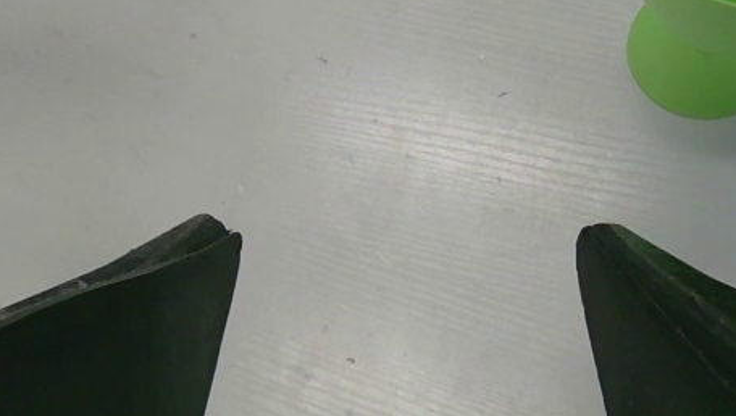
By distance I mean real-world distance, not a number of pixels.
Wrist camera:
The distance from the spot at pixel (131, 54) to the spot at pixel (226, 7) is 72 millimeters.
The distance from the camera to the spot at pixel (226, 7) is 433 millimeters.
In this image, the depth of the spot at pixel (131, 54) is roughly 453 millimeters.
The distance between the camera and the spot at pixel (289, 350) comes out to 400 millimeters.
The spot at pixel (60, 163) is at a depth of 463 millimeters.
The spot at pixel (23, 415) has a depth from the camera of 73 millimeters.
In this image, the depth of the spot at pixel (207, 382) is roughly 135 millimeters.
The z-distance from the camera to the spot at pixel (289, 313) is 401 millimeters.
